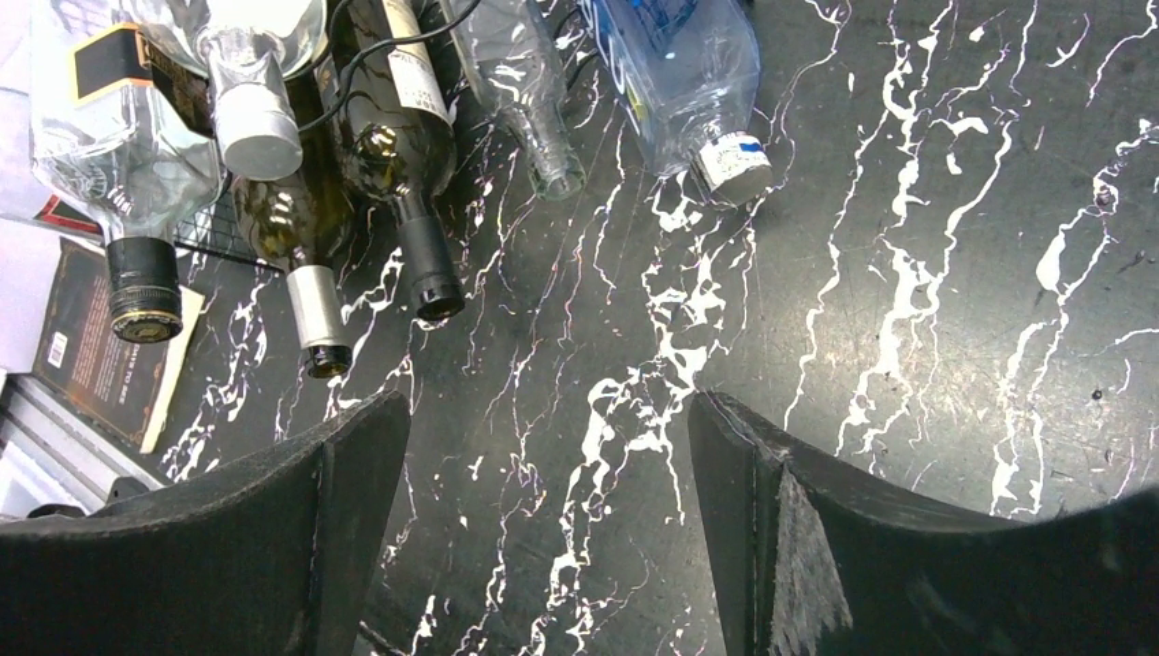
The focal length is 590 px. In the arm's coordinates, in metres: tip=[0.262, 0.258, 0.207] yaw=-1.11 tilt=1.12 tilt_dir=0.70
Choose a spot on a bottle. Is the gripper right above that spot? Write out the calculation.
Bottle: at (674, 44)
Spot straight below the gripper: (716, 428)
Error right in the picture ≈ 0.009 m (measured in the arm's xy plane; from this camera angle, the point appears left of the landing spot)
Error up in the picture ≈ 0.171 m
Picture right, in the arm's axes = (cos(yaw), sin(yaw)) = (cos(-1.11), sin(-1.11)) = (0.445, -0.896)
Picture up, in the arm's axes = (-sin(yaw), cos(yaw)) = (0.896, 0.445)
Move = error right × picture right + error up × picture up = 0.009 × (0.445, -0.896) + 0.171 × (0.896, 0.445) = (0.157, 0.068) m
Target = tip + move = (0.262, 0.258) + (0.157, 0.068) = (0.419, 0.326) m
Distance to move = √(0.157² + 0.068²) = 0.171 m
Lined up (within 0.02 m)? 0.171 ≥ 0.02, so no
